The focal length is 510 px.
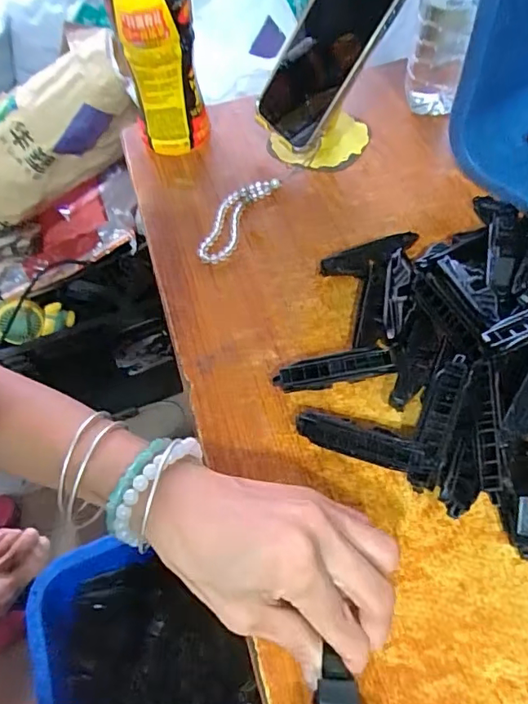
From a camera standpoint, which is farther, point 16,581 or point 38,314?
point 38,314

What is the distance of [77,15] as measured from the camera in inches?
38.37

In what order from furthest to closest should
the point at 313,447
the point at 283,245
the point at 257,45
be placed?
the point at 257,45 → the point at 283,245 → the point at 313,447

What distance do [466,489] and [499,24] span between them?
1.118 feet

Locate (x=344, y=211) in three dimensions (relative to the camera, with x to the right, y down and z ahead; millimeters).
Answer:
(69, -121, 430)

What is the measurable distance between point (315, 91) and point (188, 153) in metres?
0.169

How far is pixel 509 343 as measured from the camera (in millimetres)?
304

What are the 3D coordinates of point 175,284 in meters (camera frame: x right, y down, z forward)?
(-0.071, -0.055, 0.399)

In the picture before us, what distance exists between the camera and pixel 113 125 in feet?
2.178

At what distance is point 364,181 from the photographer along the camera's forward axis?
44.9 centimetres

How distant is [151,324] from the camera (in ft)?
2.521

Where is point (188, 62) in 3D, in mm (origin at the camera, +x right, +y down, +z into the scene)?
(-66, -254, 421)

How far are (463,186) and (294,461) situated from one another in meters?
0.294

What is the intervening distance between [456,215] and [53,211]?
0.731m

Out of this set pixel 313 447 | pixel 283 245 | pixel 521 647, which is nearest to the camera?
pixel 521 647

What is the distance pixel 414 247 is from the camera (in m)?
0.399

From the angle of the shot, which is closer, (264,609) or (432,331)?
(264,609)

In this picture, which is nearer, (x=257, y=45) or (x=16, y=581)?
(x=16, y=581)

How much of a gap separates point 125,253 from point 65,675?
55.1cm

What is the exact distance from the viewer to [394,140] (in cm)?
48.2

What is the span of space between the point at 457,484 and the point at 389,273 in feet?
0.508

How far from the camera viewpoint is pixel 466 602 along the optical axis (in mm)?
282

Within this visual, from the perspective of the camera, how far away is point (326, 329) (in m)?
0.371
